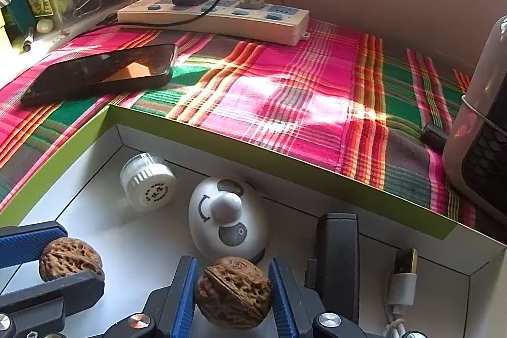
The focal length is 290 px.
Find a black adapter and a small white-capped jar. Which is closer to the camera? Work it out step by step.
Black adapter: pixel (337, 253), depth ≈ 11.1 cm
Small white-capped jar: pixel (147, 181), depth ≈ 13.7 cm
Compare the depths: 11.1 < 13.7
Answer: black adapter
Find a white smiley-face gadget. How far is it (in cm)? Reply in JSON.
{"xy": [228, 219], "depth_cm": 12.7}
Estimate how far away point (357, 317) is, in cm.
9.4
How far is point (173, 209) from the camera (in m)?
0.156
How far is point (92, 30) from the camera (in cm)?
35.2
